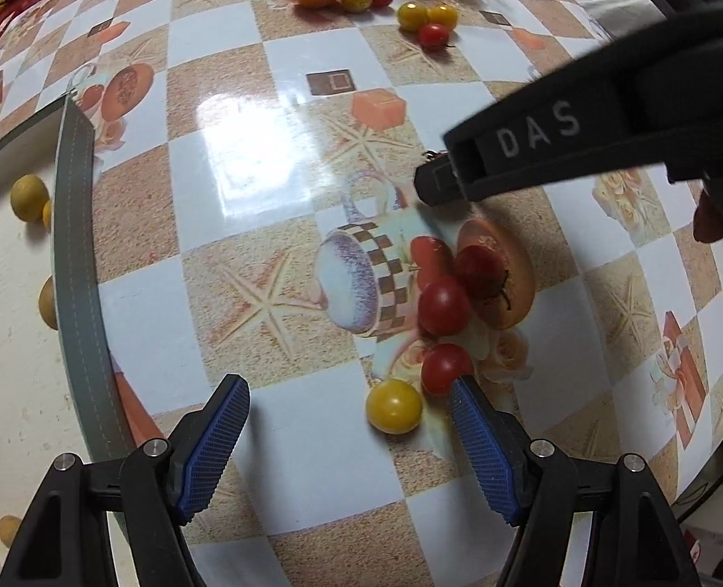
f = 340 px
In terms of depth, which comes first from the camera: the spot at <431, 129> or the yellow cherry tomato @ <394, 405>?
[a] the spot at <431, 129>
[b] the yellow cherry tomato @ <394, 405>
[b]
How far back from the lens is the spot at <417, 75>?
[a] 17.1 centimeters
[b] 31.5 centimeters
[a]
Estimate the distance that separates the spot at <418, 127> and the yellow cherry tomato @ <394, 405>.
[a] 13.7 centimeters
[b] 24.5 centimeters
[a]
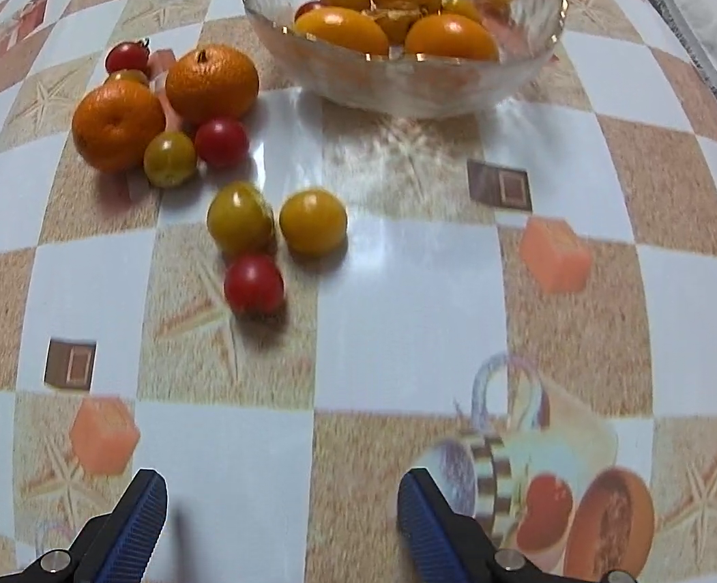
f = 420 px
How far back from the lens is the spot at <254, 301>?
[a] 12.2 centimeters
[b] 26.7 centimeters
[a]
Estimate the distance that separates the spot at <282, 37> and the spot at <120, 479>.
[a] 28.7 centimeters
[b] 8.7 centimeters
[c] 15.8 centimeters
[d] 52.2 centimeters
[c]
